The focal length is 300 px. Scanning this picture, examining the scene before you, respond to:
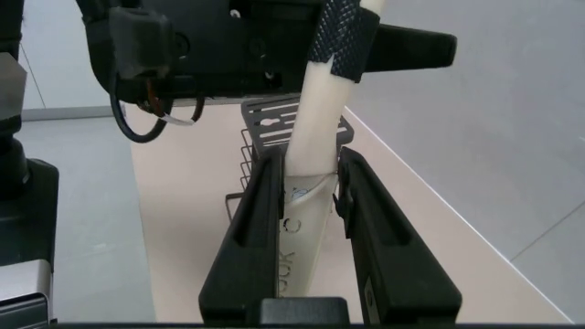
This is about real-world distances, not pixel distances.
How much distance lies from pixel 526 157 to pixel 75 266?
1468 mm

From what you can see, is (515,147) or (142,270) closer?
(515,147)

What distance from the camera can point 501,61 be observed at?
501mm

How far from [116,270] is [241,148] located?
915 millimetres

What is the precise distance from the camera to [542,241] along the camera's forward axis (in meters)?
0.48

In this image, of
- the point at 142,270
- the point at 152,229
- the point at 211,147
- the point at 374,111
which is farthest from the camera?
the point at 142,270

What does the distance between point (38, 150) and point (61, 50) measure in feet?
1.83

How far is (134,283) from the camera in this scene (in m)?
1.13

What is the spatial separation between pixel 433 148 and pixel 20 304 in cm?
72.9

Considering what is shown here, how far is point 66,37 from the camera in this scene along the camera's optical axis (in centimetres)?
136.5

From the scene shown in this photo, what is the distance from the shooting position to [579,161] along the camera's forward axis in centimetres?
42.3

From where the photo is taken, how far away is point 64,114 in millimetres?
1632

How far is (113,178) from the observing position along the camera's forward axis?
1493 mm

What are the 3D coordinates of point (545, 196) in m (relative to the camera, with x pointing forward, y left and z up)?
(0.470, -0.408, -0.050)

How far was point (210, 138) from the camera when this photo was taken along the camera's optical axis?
630 millimetres

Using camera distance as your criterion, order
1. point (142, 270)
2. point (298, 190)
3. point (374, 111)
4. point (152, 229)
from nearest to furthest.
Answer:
point (298, 190) < point (152, 229) < point (374, 111) < point (142, 270)

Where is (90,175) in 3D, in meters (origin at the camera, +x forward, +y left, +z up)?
(1.503, 0.994, -0.049)

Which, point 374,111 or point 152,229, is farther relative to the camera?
point 374,111

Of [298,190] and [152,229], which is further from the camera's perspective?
[152,229]

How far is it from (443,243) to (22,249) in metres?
0.63

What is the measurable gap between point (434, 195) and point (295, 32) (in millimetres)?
563

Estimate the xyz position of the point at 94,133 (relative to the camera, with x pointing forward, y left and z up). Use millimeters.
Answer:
(1714, 1114, 181)

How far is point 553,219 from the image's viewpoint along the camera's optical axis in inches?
18.26
